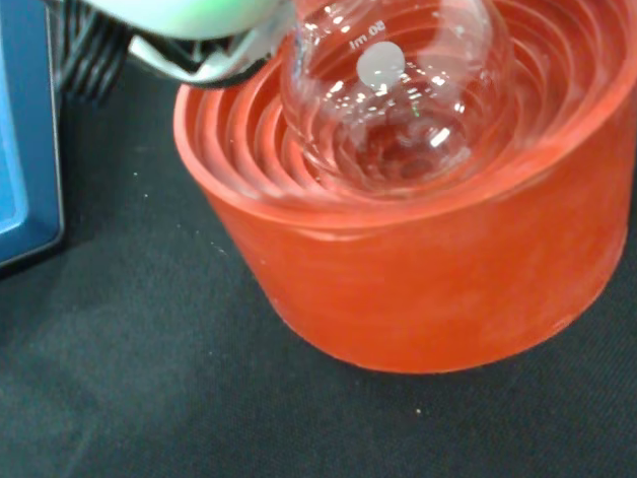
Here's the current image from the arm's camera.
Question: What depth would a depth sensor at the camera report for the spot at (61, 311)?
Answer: 17.5 centimeters

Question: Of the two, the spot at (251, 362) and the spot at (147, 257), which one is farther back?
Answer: The spot at (147, 257)

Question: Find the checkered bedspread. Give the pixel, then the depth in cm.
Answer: Can't see any checkered bedspread

